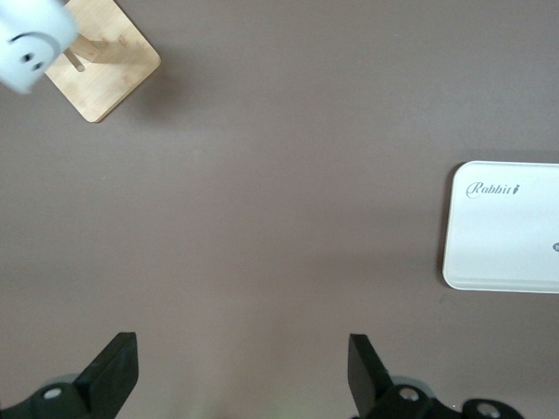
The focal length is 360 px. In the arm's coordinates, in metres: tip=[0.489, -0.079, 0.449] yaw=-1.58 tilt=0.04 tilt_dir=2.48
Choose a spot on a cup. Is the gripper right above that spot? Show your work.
Cup: pixel (13, 33)
Going straight down, the gripper lands at: (266, 222)
Gap right in the picture ≈ -0.204 m
Gap up in the picture ≈ 0.204 m
Picture right, in the arm's axes = (cos(yaw), sin(yaw)) = (cos(-1.58), sin(-1.58)) = (-0.009, -1.000)
Picture up, in the arm's axes = (-sin(yaw), cos(yaw)) = (1.000, -0.009)
Move = gap right · picture right + gap up · picture up = -0.204 · (-0.009, -1.000) + 0.204 · (1.000, -0.009) = (0.206, 0.202) m
Goal = tip + move = (0.489, -0.079) + (0.206, 0.202) = (0.695, 0.123) m
Distance to move = √(0.206² + 0.202²) = 0.289 m
Lined up (within 0.02 m)? 0.289 ≥ 0.02, so no
